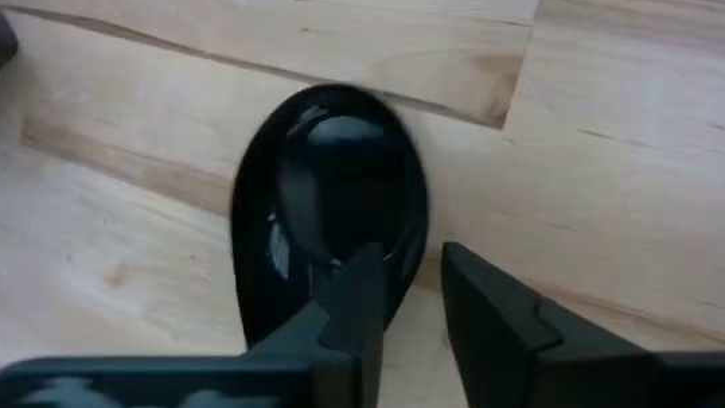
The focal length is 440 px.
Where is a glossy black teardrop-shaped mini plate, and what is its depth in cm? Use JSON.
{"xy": [331, 191], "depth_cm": 11.2}
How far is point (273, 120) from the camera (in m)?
0.115
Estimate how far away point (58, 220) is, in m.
0.150
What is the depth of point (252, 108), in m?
0.121
